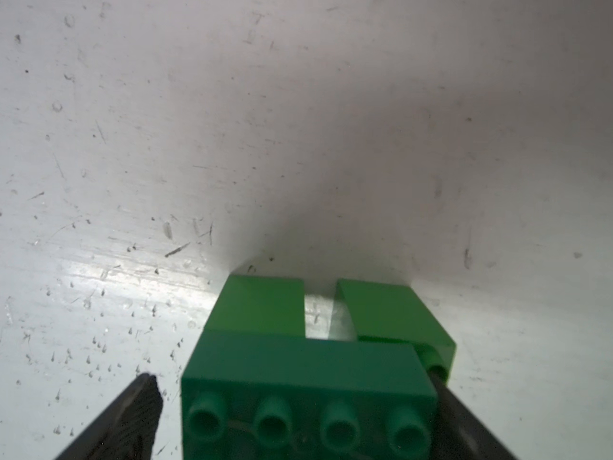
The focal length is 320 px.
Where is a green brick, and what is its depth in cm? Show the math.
Location: (303, 414)
Endpoints: (181, 407), (430, 431)
Apparent size = sqrt((430 - 181)^2 + (431 - 407)^2) = 250 px
Physical size: about 5.7 cm
Depth = focal length * physical size / apparent size = 320 * 5.7 / 250 = 7.3 cm
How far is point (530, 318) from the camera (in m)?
0.141
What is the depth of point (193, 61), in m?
0.117
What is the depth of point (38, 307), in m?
0.136
